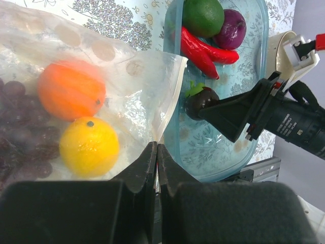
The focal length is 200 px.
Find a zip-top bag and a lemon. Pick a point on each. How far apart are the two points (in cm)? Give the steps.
Zip-top bag: pixel (137, 91), depth ~ 30.5 cm
Lemon: pixel (88, 146), depth ~ 21.3 cm
Gap in the image plane ~ 8.5 cm
Depth gap = 30.5 - 21.3 = 9.2 cm
Total distance = sqrt(gap in the image plane**2 + depth gap**2) = sqrt(8.5**2 + 9.2**2) = 12.5 cm
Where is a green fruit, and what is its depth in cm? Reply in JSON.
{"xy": [203, 15], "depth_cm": 33.4}
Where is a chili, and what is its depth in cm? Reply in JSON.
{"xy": [201, 52], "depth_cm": 36.1}
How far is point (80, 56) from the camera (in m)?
0.265
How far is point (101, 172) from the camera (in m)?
0.230
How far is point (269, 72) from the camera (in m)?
0.512
